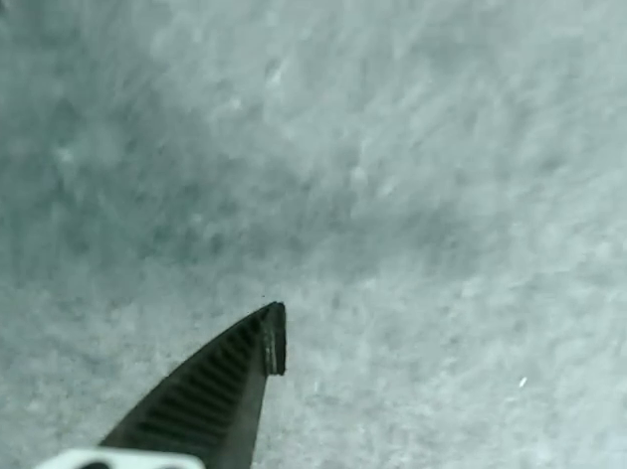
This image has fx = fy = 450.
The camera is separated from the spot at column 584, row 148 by 135 mm.
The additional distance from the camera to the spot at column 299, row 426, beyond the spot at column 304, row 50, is 26 mm.
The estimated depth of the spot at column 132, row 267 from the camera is 146 mm.
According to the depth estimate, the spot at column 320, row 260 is 143 mm from the camera.
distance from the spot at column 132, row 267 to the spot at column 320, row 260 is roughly 60 mm
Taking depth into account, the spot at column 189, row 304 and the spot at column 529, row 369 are 116 mm apart.
